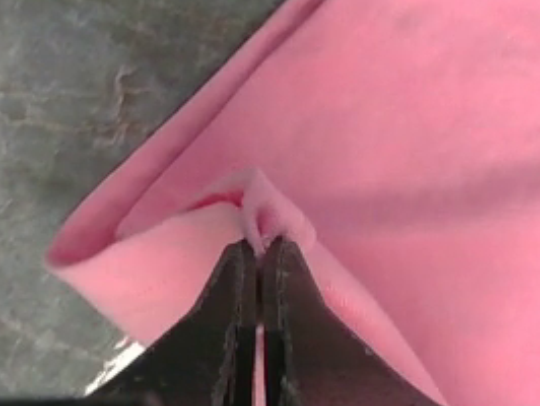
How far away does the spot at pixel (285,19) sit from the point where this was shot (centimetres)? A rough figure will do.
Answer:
About 23 centimetres.
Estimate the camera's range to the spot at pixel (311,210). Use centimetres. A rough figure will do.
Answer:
About 24 centimetres.
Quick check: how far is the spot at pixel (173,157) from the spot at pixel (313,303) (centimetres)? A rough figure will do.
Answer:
About 12 centimetres.
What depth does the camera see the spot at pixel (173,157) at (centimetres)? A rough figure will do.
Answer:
About 23 centimetres.
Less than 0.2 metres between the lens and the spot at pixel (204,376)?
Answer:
Yes.
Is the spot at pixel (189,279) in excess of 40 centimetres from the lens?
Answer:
No.
